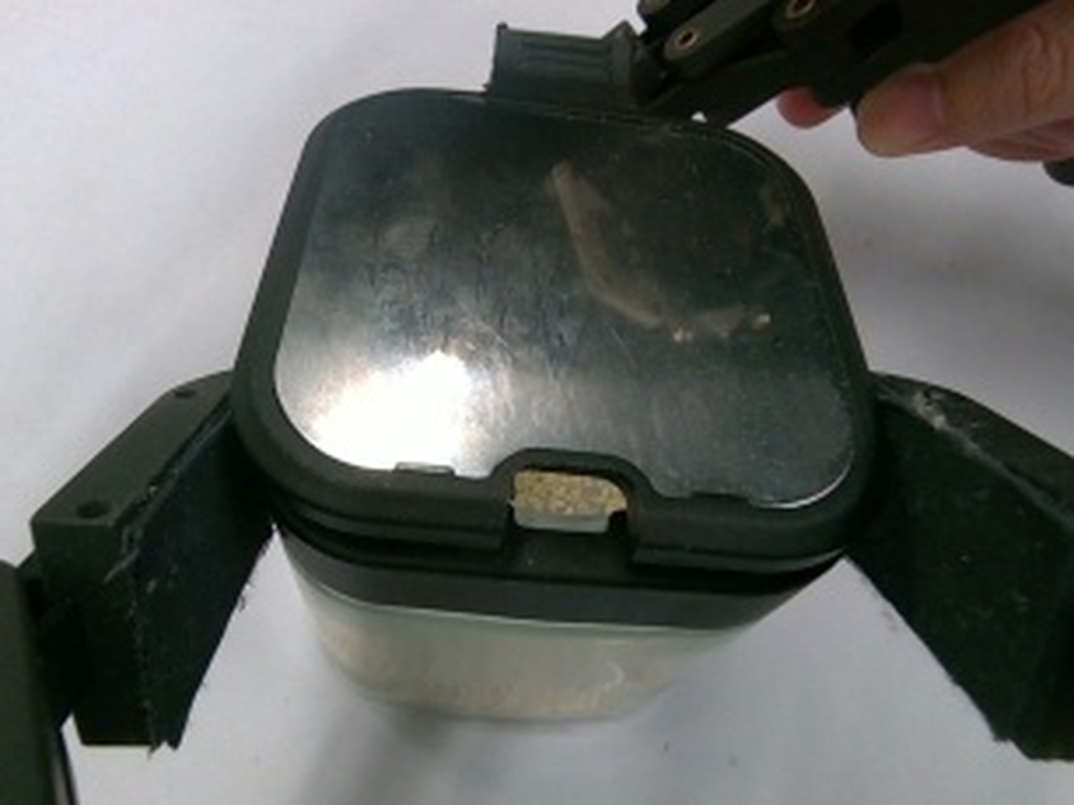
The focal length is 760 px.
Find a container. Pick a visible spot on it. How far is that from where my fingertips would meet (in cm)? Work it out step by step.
Where the fingertips would meet: pixel (544, 446), depth ≈ 11.2 cm
Container: pixel (554, 414), depth ≈ 8.1 cm
Forward = object depth − fingertip depth = 8.1 − 11.2 = -3.1 cm
Right of the fingertips ≈ -0.2 cm
Down from the fingertips ≈ -0.5 cm
Distance = √(forward² + right² + down²) = √((-3.1)² + (-0.2)² + (-0.5)²) = 3.1 cm
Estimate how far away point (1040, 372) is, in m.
0.207
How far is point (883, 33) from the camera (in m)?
0.128
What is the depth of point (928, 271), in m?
0.225
